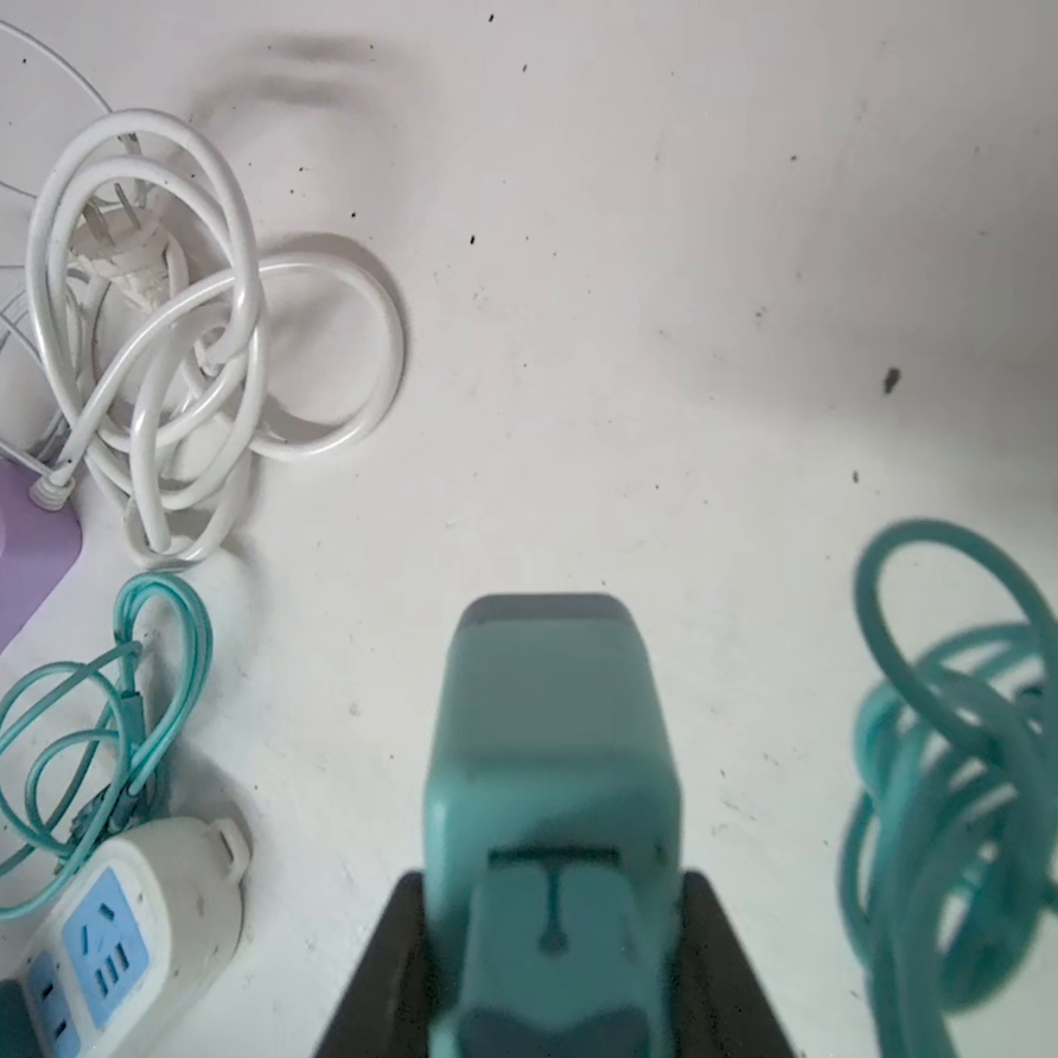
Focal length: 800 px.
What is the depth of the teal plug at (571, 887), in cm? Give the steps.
Actual size ≈ 2.4 cm
Edges: (425, 887), (680, 887)
Apparent size = 680 - 425 = 255 px
Distance from the camera = focal length · actual size / apparent size = 800 · 2.4 / 255 = 7.5 cm
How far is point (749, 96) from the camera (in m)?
0.225
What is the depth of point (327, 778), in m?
0.262
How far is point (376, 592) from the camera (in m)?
0.263
